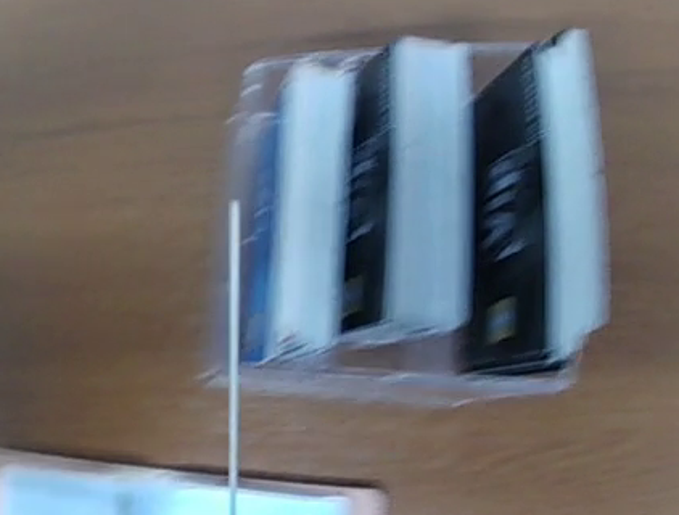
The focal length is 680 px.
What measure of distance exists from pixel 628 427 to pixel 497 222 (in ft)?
0.330

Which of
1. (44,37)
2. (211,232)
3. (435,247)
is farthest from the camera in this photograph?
(44,37)

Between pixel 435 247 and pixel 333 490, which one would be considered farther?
pixel 333 490

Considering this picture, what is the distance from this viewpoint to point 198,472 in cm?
23.6

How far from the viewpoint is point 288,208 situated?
19.7 centimetres

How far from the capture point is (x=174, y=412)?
243 millimetres

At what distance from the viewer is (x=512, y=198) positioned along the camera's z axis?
18.8 cm

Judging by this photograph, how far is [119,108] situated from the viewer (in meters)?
0.277

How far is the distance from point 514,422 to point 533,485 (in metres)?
0.024

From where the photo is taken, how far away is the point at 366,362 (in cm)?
24.0

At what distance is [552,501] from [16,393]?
213 millimetres

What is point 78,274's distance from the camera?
0.260 meters

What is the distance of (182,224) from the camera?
0.261m

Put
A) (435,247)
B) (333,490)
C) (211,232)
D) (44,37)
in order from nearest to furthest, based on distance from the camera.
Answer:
(435,247)
(333,490)
(211,232)
(44,37)

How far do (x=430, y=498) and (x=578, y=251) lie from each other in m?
0.110

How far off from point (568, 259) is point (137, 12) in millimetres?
226

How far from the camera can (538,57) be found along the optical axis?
0.598 ft

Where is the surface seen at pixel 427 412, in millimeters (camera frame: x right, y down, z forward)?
(32, 54, 236)

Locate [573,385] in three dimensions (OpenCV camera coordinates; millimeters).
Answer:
(86, 45, 233)

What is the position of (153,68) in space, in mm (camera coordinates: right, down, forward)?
(-79, -84, 281)

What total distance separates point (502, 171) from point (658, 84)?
12.4 cm

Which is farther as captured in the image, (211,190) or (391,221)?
(211,190)
